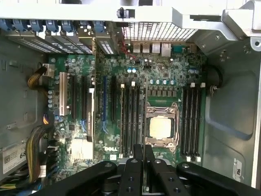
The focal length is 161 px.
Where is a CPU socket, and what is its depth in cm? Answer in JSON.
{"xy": [162, 126], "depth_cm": 32.4}
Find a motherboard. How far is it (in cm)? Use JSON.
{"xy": [81, 122], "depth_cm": 32.2}
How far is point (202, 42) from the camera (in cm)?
24.8
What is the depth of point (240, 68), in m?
0.22
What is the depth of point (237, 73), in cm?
22.8
